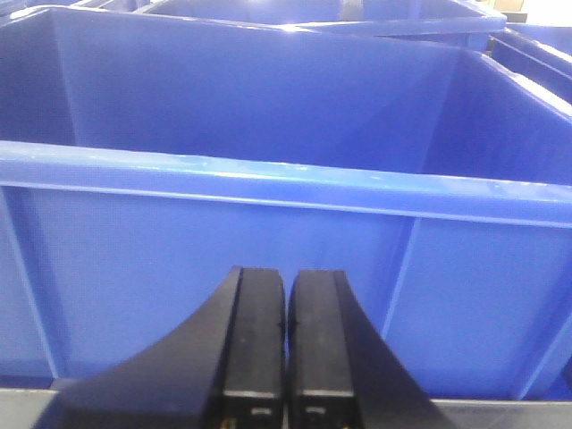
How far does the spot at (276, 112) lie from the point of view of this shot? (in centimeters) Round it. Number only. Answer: 50
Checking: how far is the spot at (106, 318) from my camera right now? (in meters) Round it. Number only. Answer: 0.26
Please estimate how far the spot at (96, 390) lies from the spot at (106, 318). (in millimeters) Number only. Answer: 219
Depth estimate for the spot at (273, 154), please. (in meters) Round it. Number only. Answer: 0.51
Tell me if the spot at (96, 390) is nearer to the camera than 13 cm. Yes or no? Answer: Yes.
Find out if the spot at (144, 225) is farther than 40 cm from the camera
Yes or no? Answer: No.
